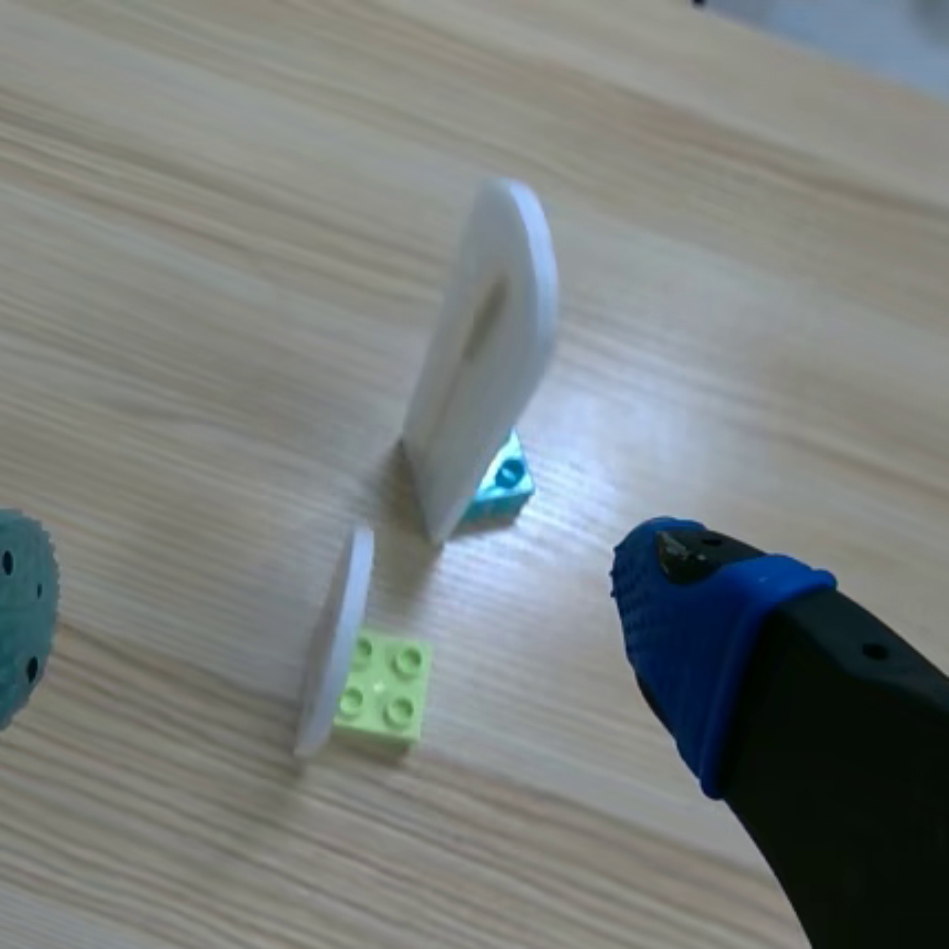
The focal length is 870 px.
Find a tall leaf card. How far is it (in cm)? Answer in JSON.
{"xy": [481, 366], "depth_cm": 25.2}
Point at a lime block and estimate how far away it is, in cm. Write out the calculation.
Location: (386, 684)
Endpoints: (371, 743), (399, 638)
Size in pixels = sqrt((399 - 371)**2 + (743 - 638)**2) = 109 px
Actual size ~ 3.7 cm
Depth = focal length * actual size / size in pixels = 870 * 3.7 / 109 = 29.5 cm
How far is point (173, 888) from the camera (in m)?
0.274
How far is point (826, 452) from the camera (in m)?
0.366
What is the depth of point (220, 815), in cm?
28.4
